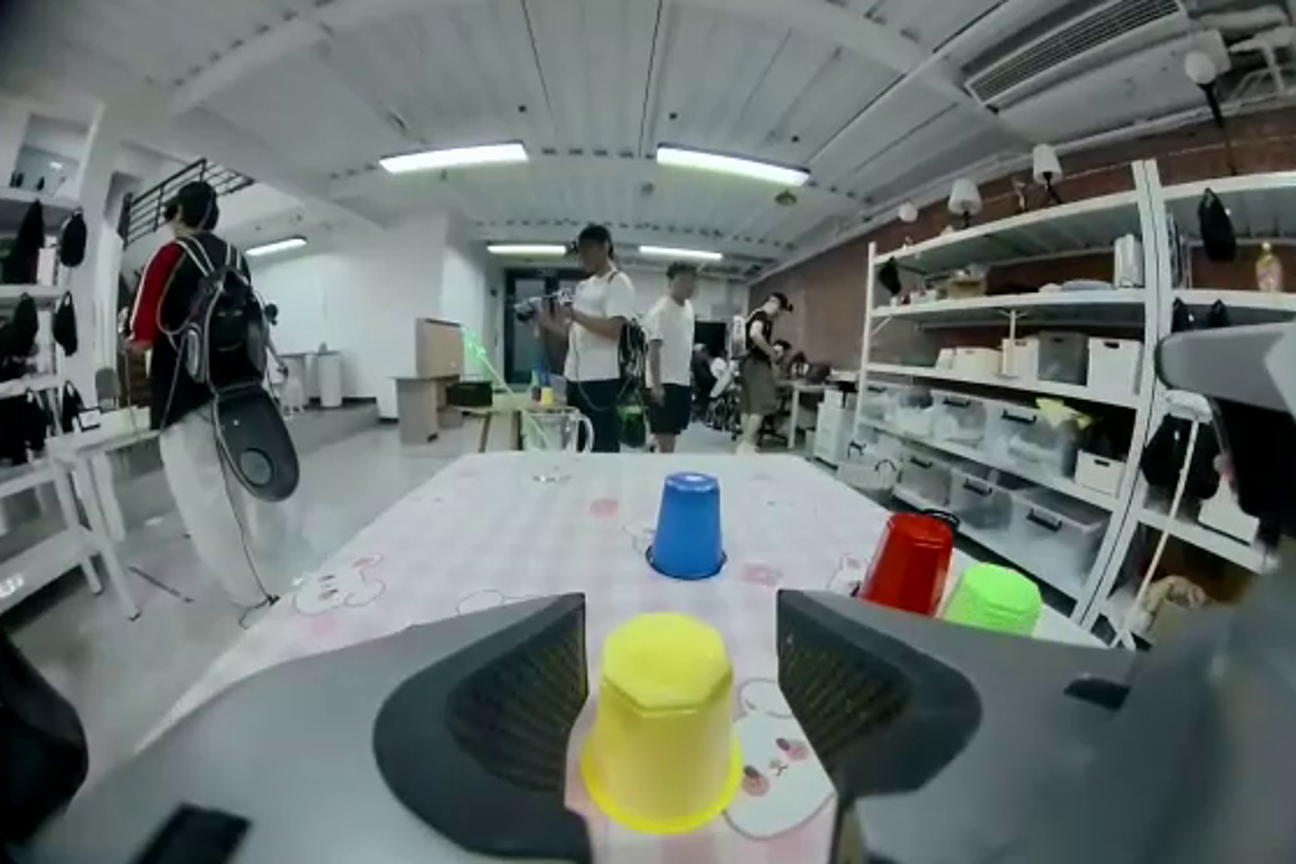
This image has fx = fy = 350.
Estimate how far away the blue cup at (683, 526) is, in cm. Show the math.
Actual span ≈ 5.0 cm
Edge pixels: (658, 526), (718, 526)
Span in pixels = 718 − 658 = 60 px
Depth = focal length × actual span / span in pixels = 350 × 5.0 / 60 = 29.2 cm
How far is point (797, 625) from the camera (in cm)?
8.4
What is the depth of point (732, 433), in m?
4.549
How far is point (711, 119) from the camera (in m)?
2.237
